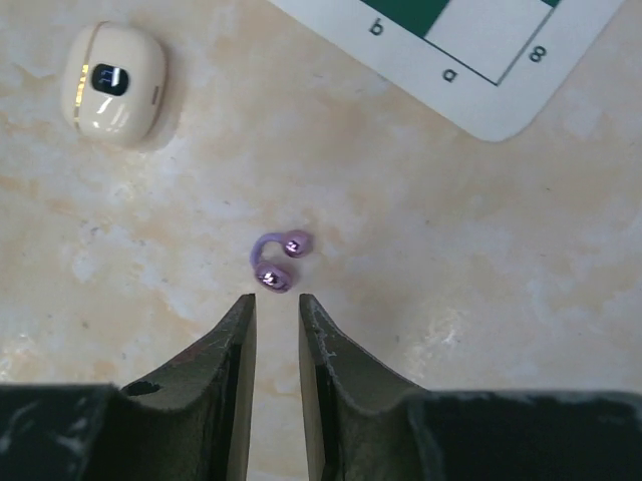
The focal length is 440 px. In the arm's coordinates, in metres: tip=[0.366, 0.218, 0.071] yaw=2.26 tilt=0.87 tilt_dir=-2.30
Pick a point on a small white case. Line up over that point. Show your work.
Small white case: pixel (112, 79)
Spot straight below the gripper: (301, 285)
Error right in the picture ≈ -0.081 m
Error up in the picture ≈ 0.093 m
Picture right, in the arm's axes = (cos(yaw), sin(yaw)) = (cos(2.26), sin(2.26)) = (-0.636, 0.772)
Picture up, in the arm's axes = (-sin(yaw), cos(yaw)) = (-0.772, -0.636)
Move = error right × picture right + error up × picture up = -0.081 × (-0.636, 0.772) + 0.093 × (-0.772, -0.636) = (-0.020, -0.122) m
Target = tip + move = (0.366, 0.218) + (-0.020, -0.122) = (0.346, 0.096) m
Distance to move = √((-0.020)² + (-0.122)²) = 0.124 m
Lined up before moving (within 0.02 m)? 0.124 ≥ 0.02, so no
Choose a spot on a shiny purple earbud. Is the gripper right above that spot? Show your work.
Shiny purple earbud: pixel (272, 276)
Spot straight below the gripper: (301, 285)
Error right in the picture ≈ -0.013 m
Error up in the picture ≈ 0.004 m
Picture right, in the arm's axes = (cos(yaw), sin(yaw)) = (cos(2.26), sin(2.26)) = (-0.636, 0.772)
Picture up, in the arm's axes = (-sin(yaw), cos(yaw)) = (-0.772, -0.636)
Move = error right × picture right + error up × picture up = -0.013 × (-0.636, 0.772) + 0.004 × (-0.772, -0.636) = (0.005, -0.013) m
Target = tip + move = (0.366, 0.218) + (0.005, -0.013) = (0.371, 0.205) m
Distance to move = √(0.005² + (-0.013)²) = 0.014 m
Lined up (within 0.02 m)? 0.014 < 0.02, so yes
